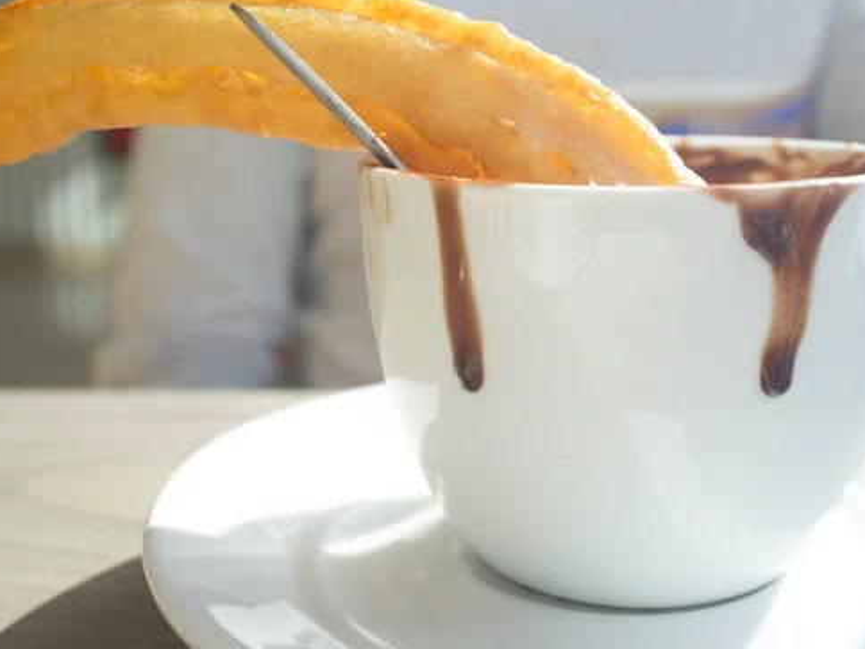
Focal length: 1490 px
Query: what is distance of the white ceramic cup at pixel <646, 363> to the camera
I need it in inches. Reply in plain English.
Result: Along the camera's viewing axis, the white ceramic cup at pixel <646, 363> is 8.7 in out.
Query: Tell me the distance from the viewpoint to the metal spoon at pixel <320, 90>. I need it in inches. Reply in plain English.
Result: The image puts the metal spoon at pixel <320, 90> at a depth of 9.0 in.
